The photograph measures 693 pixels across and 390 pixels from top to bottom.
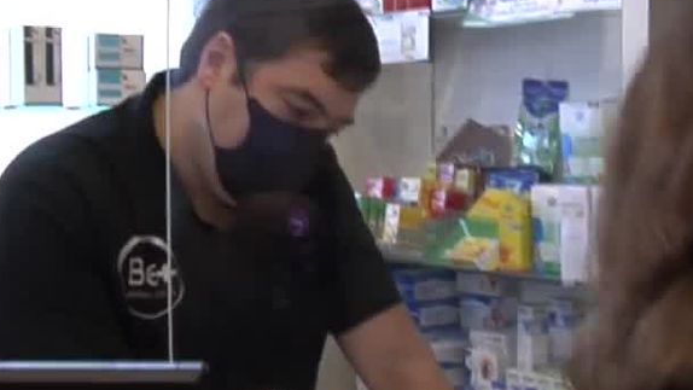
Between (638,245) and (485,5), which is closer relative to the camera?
(638,245)

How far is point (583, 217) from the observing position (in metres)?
2.13

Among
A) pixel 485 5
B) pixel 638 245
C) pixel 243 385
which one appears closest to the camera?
pixel 638 245

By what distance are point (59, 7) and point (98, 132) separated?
19cm

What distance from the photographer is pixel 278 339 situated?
5.97 feet

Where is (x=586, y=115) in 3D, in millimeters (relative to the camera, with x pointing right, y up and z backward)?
(350, 117, -2129)

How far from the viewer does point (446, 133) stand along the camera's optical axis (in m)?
2.09

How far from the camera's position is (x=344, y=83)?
1862 mm

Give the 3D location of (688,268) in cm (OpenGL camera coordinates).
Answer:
(21, -4, -88)

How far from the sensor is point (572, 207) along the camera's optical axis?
2.18 m

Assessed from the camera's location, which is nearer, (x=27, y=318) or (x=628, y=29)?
(x=27, y=318)

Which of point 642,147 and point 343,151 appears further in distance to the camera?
point 343,151

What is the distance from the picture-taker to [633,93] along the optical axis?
93cm

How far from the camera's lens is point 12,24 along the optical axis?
1897 millimetres

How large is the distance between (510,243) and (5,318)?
827 millimetres

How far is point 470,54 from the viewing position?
2180 mm

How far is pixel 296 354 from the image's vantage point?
183 centimetres

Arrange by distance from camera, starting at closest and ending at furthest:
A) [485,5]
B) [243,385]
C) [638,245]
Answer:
[638,245]
[243,385]
[485,5]

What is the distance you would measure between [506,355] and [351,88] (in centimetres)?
53

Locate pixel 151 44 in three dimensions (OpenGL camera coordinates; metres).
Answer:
(-0.25, 0.20, -1.96)

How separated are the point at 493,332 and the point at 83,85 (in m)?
0.71

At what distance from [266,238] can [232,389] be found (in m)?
0.26

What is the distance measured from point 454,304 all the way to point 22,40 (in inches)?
28.2
